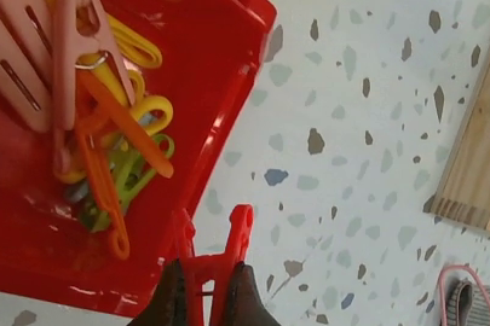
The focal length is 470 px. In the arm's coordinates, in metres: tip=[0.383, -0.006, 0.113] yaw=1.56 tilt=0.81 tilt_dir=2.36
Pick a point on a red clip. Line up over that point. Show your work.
Red clip: pixel (208, 267)
Spot straight below the gripper: (124, 210)
Offset right in the picture ≈ -0.009 m (measured in the arm's xy plane; from this camera angle, the point appears right of the landing spot)
Offset up in the picture ≈ 0.008 m (measured in the arm's xy plane; from this camera angle, the point appears below the landing spot)
Picture right, in the arm's axes = (cos(yaw), sin(yaw)) = (cos(1.56), sin(1.56)) = (0.011, 1.000)
Picture up, in the arm's axes = (-sin(yaw), cos(yaw)) = (-1.000, 0.011)
Move = offset right * picture right + offset up * picture up = -0.009 * (0.011, 1.000) + 0.008 * (-1.000, 0.011) = (-0.008, -0.009) m
Goal = tip + move = (0.383, -0.006) + (-0.008, -0.009) = (0.375, -0.015) m
Distance to move = sqrt((-0.008)^2 + (-0.009)^2) = 0.012 m
Lined up already (within 0.02 m)? 0.012 < 0.02, so yes
